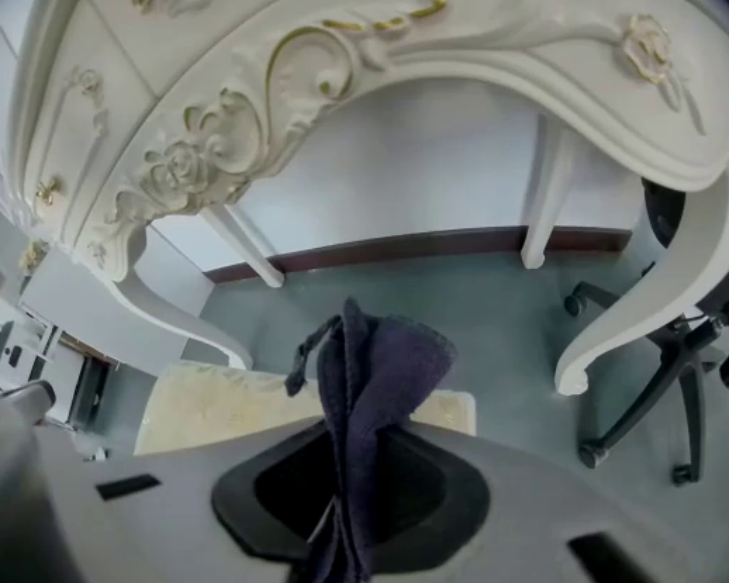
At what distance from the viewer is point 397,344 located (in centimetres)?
9.4

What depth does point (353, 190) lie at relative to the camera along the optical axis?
0.580 meters

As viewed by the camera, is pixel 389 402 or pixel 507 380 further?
pixel 507 380

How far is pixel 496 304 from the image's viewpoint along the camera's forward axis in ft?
1.860

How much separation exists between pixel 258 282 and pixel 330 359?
96.4cm

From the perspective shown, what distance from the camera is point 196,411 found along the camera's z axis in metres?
0.143

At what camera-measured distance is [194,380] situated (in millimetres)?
165

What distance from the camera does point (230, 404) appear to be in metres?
0.141

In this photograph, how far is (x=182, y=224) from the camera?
0.716 m

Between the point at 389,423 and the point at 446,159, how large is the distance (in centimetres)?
58.4

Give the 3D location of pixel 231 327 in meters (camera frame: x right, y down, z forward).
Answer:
(-0.589, 0.152, 0.829)

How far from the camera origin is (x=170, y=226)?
0.721m

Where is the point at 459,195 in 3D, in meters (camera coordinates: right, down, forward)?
(0.263, -0.269, 0.542)

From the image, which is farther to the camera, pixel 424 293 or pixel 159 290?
pixel 159 290

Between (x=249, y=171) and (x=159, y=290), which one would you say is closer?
(x=249, y=171)

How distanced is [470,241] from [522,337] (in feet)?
1.086

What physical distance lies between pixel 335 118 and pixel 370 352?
0.545 meters
